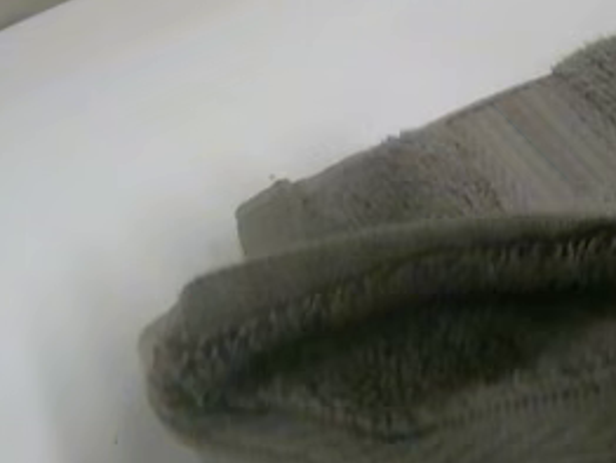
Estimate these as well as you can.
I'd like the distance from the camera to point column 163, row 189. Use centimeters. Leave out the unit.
32.8

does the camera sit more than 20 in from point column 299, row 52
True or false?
False.

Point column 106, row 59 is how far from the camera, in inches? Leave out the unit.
18.5

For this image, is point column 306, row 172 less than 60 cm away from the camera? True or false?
True.

